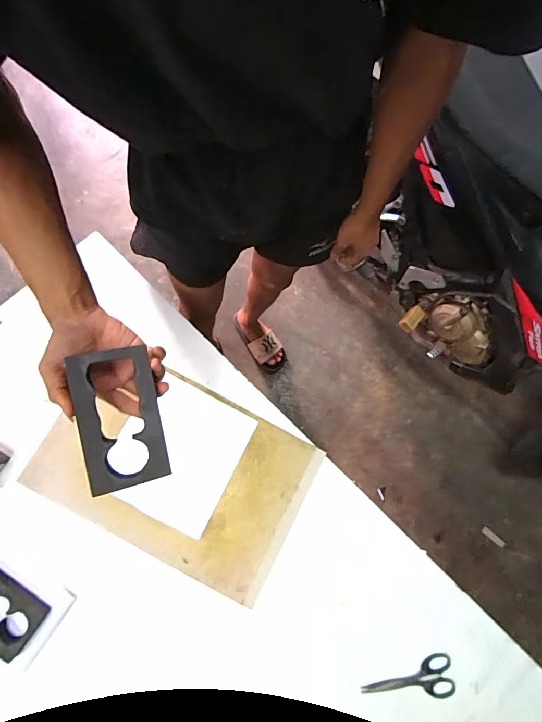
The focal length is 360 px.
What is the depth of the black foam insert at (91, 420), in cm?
38.2
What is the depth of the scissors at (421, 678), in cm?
59.7
